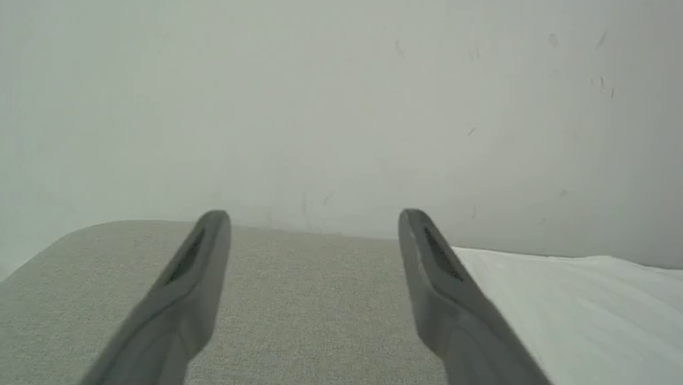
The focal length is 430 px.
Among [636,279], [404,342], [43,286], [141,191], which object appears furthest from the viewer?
[141,191]

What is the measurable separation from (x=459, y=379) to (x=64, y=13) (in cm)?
71.0

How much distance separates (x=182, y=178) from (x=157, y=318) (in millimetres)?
645

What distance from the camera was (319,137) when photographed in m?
0.64

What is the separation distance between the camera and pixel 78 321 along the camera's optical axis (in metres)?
0.37

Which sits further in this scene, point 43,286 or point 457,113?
point 457,113

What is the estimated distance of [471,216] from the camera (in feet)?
2.23

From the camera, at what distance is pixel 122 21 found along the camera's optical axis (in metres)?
0.58

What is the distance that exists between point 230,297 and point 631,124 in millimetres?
580

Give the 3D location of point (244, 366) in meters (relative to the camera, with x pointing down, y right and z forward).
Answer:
(0.128, -0.072, 0.332)

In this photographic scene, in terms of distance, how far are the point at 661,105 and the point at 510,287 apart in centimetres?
37.3

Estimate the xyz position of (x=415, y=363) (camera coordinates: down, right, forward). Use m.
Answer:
(0.129, 0.056, 0.343)

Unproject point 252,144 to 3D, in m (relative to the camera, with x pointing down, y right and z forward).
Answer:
(-0.073, -0.134, 0.649)

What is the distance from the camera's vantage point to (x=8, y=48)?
0.60 m

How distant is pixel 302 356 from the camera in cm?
34.3

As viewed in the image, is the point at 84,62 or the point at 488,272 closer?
the point at 488,272

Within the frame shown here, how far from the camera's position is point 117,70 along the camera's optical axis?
24.10 inches

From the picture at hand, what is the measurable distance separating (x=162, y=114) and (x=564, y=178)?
60.2 centimetres

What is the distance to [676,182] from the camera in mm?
643

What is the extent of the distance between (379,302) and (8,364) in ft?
0.98

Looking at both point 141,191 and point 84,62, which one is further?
point 141,191

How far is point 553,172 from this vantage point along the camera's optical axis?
0.65 metres

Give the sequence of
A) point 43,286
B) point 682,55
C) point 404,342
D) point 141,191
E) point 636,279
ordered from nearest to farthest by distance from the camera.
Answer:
point 404,342 → point 43,286 → point 636,279 → point 682,55 → point 141,191
